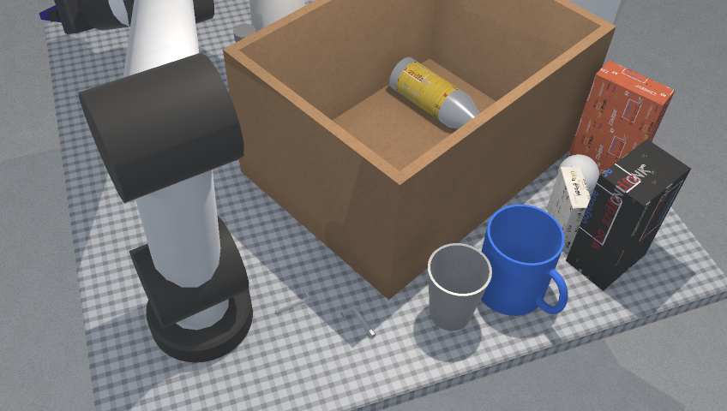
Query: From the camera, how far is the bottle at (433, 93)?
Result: Looks like 112.4 centimeters.
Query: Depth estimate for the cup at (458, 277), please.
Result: It's about 92.8 centimeters away.
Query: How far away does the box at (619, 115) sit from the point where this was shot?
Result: 99.8 centimeters from the camera.
